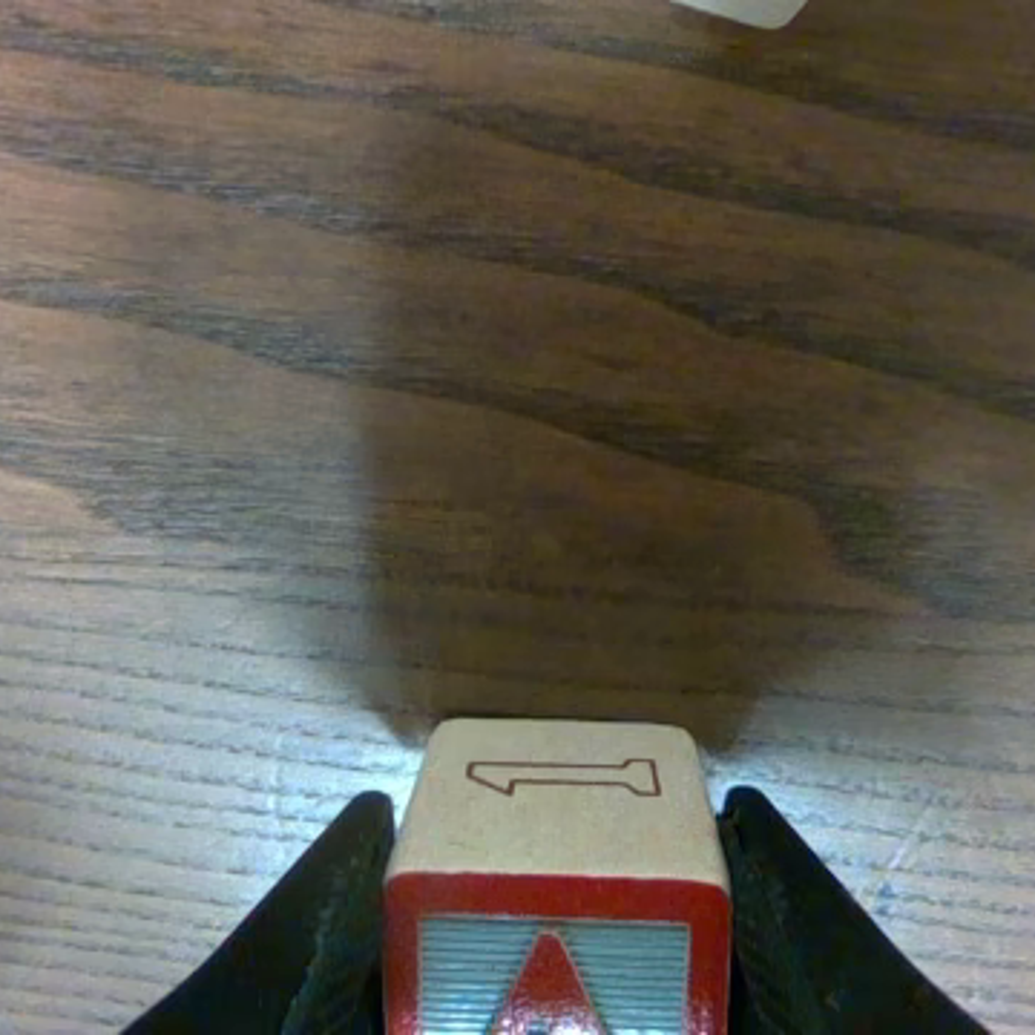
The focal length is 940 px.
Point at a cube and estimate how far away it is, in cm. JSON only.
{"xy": [553, 875], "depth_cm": 7.5}
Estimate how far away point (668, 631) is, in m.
0.102
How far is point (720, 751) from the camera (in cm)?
10.5
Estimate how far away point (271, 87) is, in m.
0.090
